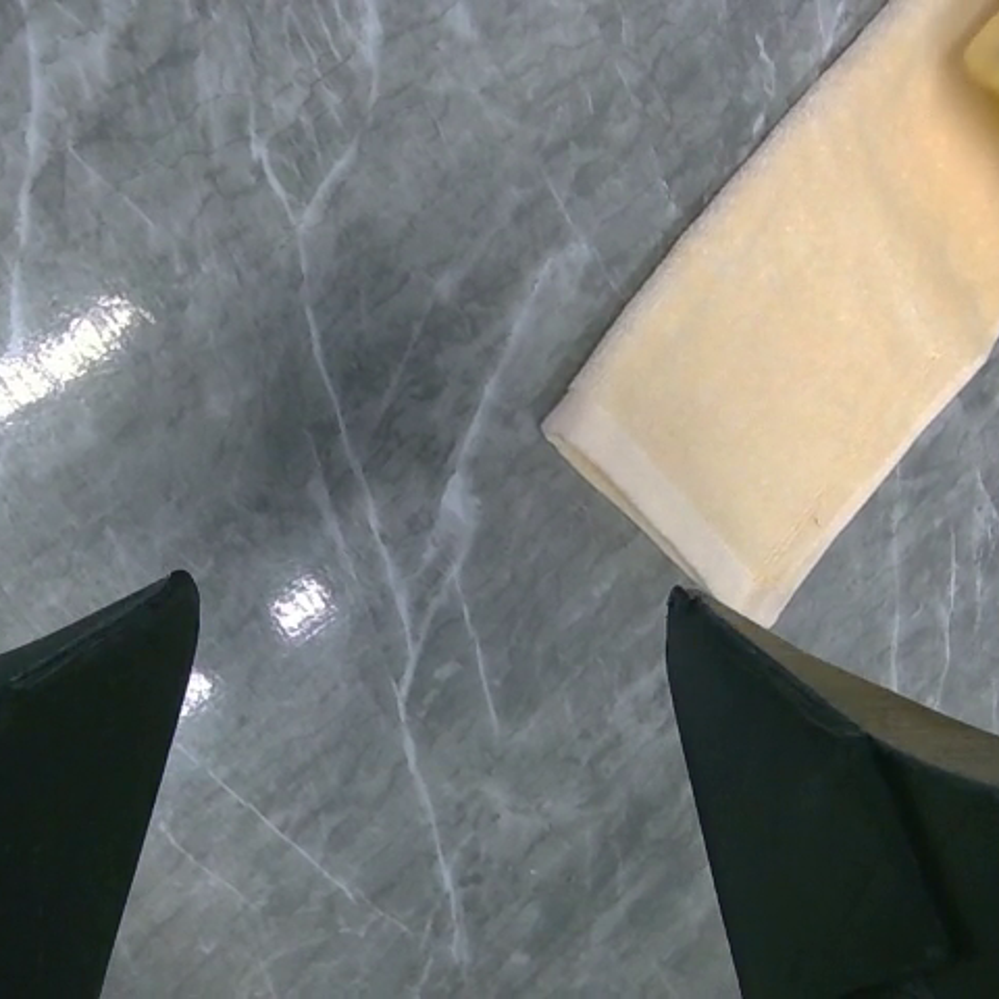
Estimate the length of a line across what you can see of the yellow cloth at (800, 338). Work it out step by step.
Real size ≈ 19.8 cm
Endpoints: (646, 529), (994, 100)
Apparent size = √((994 - 646)² + (529 - 100)²) = 552 px
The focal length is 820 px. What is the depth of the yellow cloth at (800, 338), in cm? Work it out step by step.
Depth = focal length · real size / apparent size = 820 · 19.8 / 552 = 29.4 cm
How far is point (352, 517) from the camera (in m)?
0.249
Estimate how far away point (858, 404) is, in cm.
29.3
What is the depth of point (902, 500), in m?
0.316
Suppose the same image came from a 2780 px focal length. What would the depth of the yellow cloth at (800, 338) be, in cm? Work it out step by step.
Depth = focal length · real size / apparent size = 2780 · 19.8 / 552 = 99.7 cm
